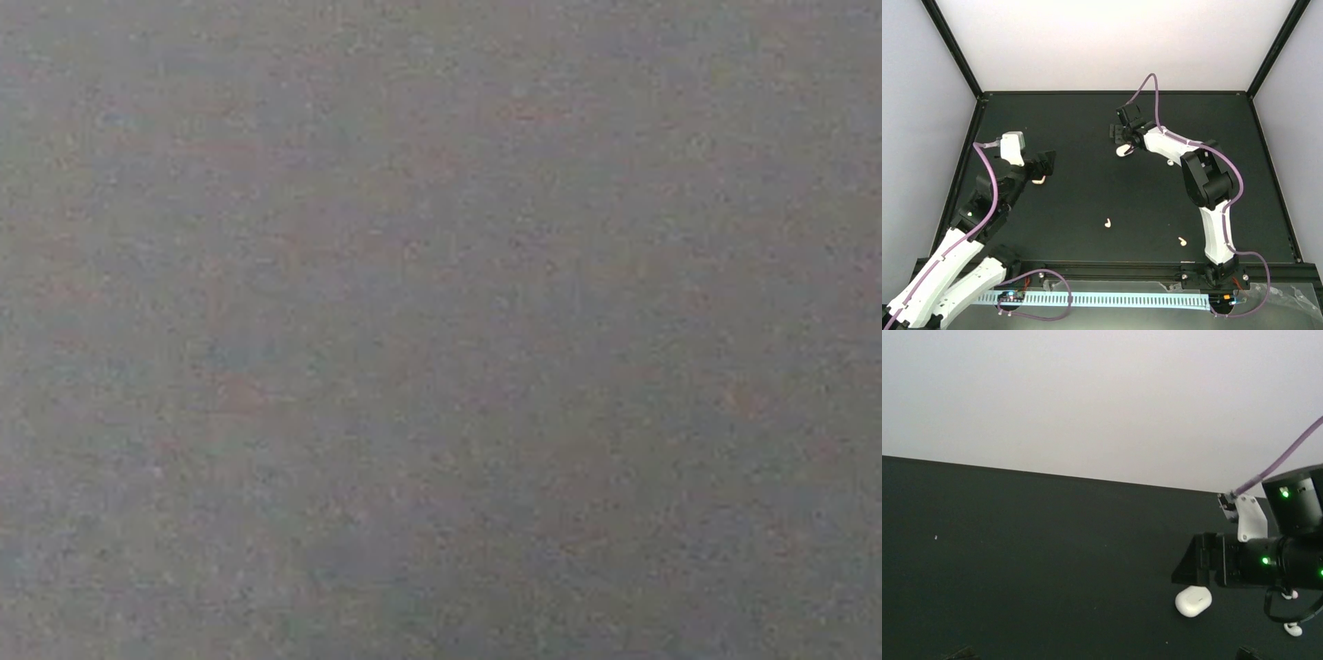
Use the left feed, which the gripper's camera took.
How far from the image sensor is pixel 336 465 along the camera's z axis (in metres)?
0.17

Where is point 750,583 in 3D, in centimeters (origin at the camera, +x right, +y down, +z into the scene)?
(3.6, 2.9, 15.4)

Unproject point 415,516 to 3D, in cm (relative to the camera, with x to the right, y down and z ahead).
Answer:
(-0.3, 2.3, 16.4)

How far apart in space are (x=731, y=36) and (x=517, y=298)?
0.142 feet

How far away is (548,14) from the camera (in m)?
0.18

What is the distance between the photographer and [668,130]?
0.570ft

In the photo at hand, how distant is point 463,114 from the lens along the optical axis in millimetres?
180

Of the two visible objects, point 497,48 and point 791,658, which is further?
point 497,48

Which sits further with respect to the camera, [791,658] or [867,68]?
[867,68]

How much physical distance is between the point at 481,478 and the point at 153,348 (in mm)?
47

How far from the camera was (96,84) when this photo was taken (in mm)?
192

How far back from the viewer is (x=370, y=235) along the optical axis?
0.580ft

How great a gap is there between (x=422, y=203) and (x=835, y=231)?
2.02 inches

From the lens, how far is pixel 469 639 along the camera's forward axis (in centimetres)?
15.9

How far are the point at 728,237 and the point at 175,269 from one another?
0.232 feet

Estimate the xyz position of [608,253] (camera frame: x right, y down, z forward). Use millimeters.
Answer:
(21, -9, 170)

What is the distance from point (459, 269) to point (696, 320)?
0.03m

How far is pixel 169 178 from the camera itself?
7.28 inches

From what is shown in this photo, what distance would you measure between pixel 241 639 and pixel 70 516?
2.8cm

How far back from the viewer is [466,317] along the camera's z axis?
171 mm
